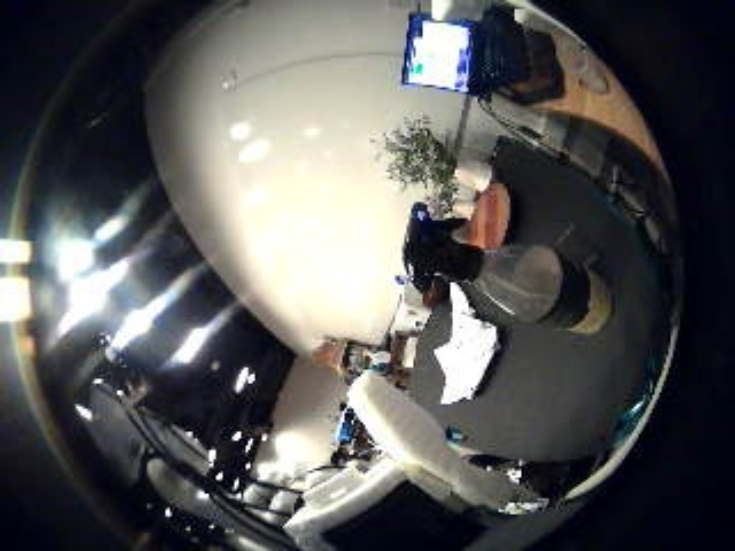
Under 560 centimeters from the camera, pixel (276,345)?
Yes.
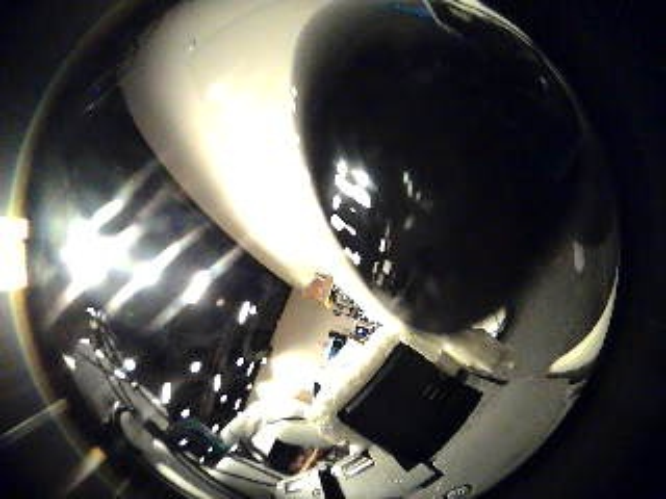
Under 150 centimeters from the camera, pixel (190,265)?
No.
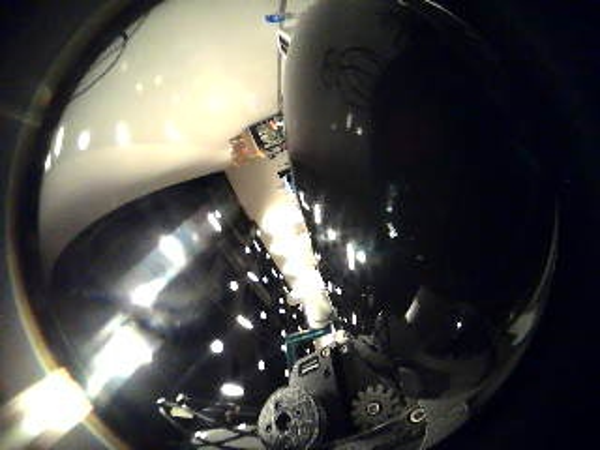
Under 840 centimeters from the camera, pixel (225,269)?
Yes.
